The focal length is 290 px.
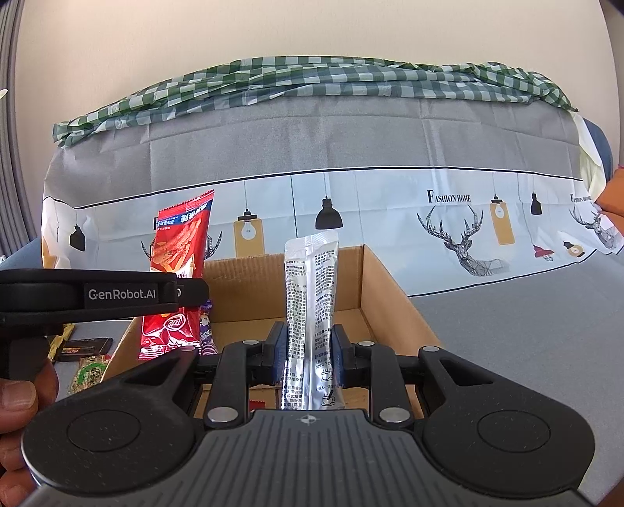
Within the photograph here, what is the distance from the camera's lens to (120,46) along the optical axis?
0.553m

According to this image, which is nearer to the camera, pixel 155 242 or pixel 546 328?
pixel 155 242

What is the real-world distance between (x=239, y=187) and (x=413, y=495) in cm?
60.4

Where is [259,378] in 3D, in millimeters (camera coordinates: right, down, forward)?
(-17, 39, 91)

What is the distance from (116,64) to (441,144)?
94.8cm

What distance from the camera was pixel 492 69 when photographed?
0.603m

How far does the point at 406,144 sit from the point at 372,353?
61.9 cm

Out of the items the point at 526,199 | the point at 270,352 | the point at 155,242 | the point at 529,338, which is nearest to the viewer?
the point at 270,352

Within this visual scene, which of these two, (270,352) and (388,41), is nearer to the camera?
(270,352)

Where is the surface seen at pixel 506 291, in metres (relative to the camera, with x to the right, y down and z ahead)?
(0.378, 0.054, 0.465)

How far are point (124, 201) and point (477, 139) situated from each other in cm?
87.2

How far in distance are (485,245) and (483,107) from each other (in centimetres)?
37.6

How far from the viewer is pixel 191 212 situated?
0.226 metres

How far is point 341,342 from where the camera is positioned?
0.356 feet

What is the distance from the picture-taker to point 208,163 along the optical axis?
22.47 inches

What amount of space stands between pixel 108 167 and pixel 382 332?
666mm

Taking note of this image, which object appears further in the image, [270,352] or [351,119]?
[351,119]

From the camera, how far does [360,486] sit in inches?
1.48

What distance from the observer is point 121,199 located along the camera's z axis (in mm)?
559

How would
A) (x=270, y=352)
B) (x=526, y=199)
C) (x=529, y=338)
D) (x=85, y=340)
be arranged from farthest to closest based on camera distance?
(x=526, y=199), (x=85, y=340), (x=529, y=338), (x=270, y=352)

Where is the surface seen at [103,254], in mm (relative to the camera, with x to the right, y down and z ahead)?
(-488, -21, 565)

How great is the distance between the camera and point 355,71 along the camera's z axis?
1.803 feet

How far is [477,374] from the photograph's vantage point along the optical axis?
7.0 cm
